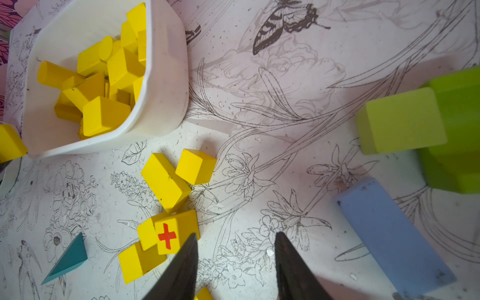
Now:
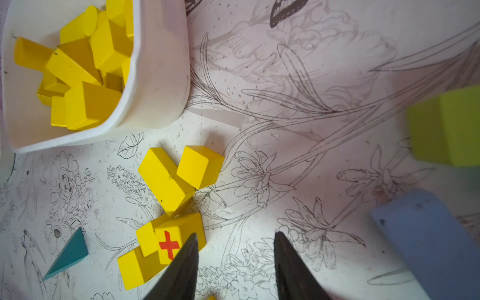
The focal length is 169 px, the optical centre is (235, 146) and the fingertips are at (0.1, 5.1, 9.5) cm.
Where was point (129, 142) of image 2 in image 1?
[133, 149]
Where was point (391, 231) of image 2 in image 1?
[349, 212]
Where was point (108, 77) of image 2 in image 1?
[119, 93]
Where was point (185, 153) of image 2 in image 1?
[183, 155]
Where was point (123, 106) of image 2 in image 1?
[135, 114]
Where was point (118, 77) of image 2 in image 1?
[128, 93]
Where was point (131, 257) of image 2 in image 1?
[131, 251]
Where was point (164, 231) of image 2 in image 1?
[163, 223]
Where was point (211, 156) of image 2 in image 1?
[205, 157]
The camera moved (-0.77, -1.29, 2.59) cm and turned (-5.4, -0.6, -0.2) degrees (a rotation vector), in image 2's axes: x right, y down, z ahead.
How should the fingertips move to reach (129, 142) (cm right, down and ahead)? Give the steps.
Match in image 1: (133, 149)
Lens distortion: small
With the camera's turn undone = (133, 149) rotated by (5.4, 0.6, 0.2) degrees = (135, 133)
Parallax in y = 133 - 142 = -9 px, too small to triangulate
Depth by eye ≈ 20.4 cm
Right of the camera = (x - centre x) × depth / focal length = (129 - 235) × 20.4 / 169 = -12.8 cm
Down from the camera = (y - centre y) × depth / focal length = (142 - 146) × 20.4 / 169 = -0.5 cm
From the fingertips = (right, down, depth) - fingertips = (-12.8, -0.5, 20.4) - (0.1, 5.1, 9.5) = (-12.9, -5.6, 10.9) cm
Between the fingers? no
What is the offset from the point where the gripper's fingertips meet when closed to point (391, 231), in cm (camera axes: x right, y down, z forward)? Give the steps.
Match in image 1: (349, 212)
Lens distortion: small
With the camera's turn undone = (349, 212) rotated by (5.4, 0.6, 0.2) degrees = (348, 195)
Parallax in x = 348 - 391 = -43 px
Pixels from centre = 348 - 235 = 113 px
Depth = (focal length × move right - pixels from centre × move ahead) / parallax = (169 × (-0.77) - 113 × 2.59) / (-43) = (-130.13 - 292.67) / (-43) = -422.8 / (-43) = 9.8 cm
Right of the camera ≈ 9.1 cm
Down from the camera ≈ 4.6 cm
From the fingertips = (right, down, depth) - fingertips = (9.1, 4.6, 9.8) - (0.1, 5.1, 9.5) = (9.0, -0.5, 0.3) cm
Between the fingers? no
